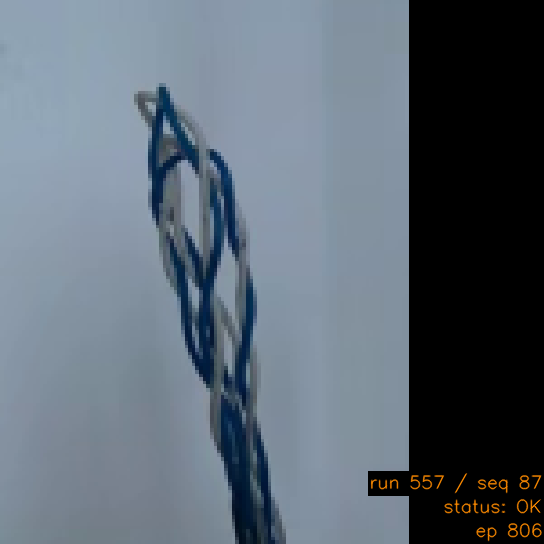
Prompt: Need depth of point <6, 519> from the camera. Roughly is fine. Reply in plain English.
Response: Estimated at 8 in.

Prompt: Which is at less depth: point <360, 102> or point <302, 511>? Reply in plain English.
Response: Point <360, 102>.

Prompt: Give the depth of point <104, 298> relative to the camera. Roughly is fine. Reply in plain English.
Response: Estimated at 8 in.

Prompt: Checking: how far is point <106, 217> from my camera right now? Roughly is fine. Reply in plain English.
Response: Somewhere near 7 in.

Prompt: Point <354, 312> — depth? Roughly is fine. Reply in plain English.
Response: About 7 in.

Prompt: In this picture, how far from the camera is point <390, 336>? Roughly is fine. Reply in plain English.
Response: 7 in or so.

